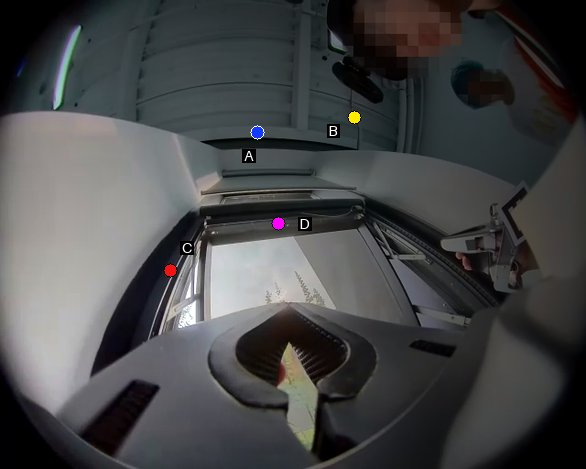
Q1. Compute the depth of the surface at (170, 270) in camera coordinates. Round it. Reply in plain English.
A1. Seen from the camera, the surface at (170, 270) lies at a depth of 21 cm.

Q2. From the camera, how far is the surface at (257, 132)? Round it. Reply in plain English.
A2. The image puts the surface at (257, 132) at a depth of 99 cm.

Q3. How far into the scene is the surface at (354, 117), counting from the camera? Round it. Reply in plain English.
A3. From where the picture was taken, the surface at (354, 117) is about 127 cm away.

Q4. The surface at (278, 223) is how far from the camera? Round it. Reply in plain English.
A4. The camera sees the surface at (278, 223) at a depth of 49 cm.

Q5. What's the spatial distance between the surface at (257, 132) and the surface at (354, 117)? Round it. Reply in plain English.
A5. Measured point to point, the surface at (257, 132) and the surface at (354, 117) are 119 cm apart.

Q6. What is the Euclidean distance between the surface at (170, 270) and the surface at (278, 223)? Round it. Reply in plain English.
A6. Straight-line distance, the surface at (170, 270) to the surface at (278, 223): 36 cm.

